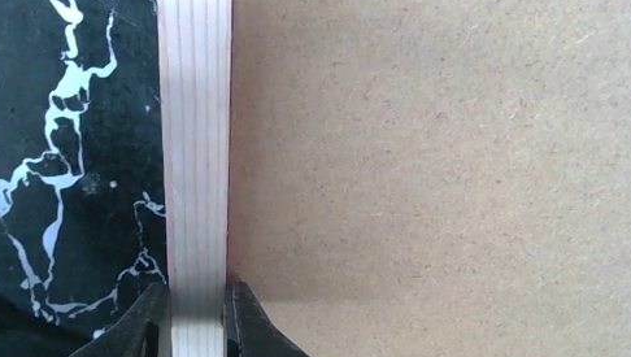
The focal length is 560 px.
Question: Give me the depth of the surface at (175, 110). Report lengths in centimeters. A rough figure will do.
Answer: Roughly 13cm.

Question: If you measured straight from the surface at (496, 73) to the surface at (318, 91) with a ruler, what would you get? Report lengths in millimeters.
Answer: Roughly 56mm.

